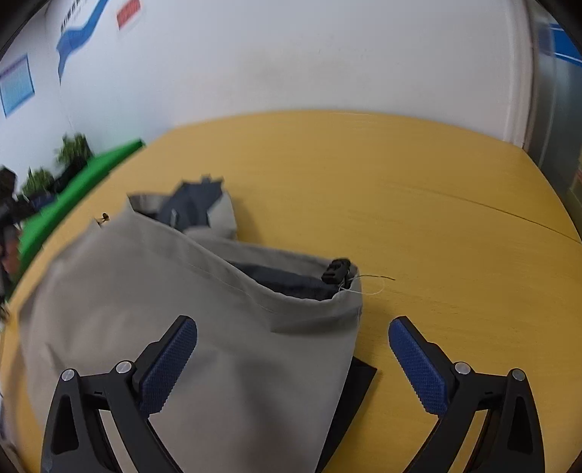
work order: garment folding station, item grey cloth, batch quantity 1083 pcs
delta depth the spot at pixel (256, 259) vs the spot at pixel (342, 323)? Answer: Approximately 1.8 inches
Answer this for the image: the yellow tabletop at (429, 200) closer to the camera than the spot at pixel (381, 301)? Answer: No
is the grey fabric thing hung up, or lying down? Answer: lying down
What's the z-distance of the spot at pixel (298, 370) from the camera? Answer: Approximately 5.4 inches
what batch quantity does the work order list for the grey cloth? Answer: the work order lists a batch quantity of 1083 pcs.
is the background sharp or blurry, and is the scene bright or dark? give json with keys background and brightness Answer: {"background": "blurry", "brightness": "bright"}
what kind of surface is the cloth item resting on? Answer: it's on a smooth yellowish tabletop.
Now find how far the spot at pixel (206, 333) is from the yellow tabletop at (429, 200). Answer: Approximately 10.6 inches
